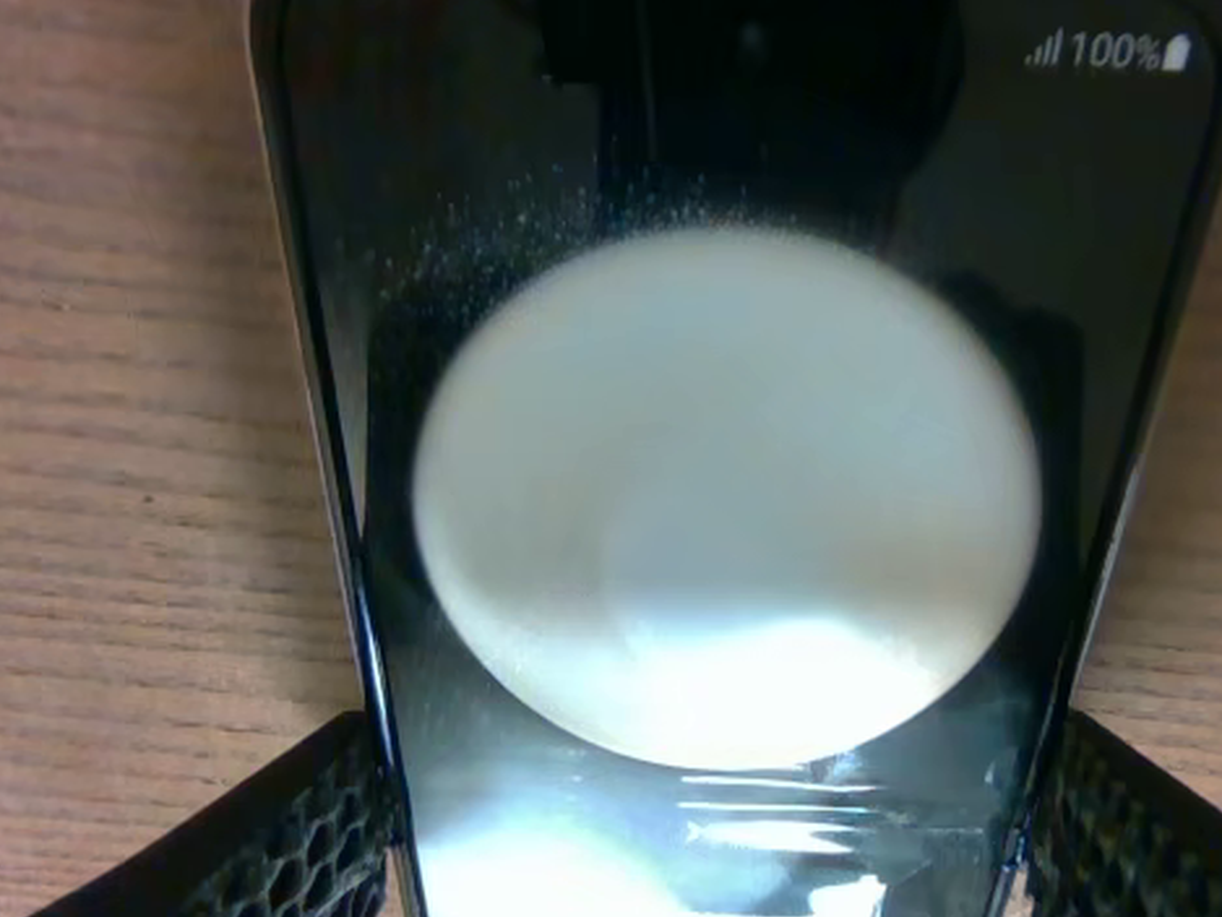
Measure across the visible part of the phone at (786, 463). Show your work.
Physical span ≈ 7.3 cm
Edge pixels: (324, 463), (1137, 463)
Span in the image = 1137 − 324 = 813 px
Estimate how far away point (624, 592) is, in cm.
7.6
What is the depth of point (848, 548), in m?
0.074
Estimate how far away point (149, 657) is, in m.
0.092
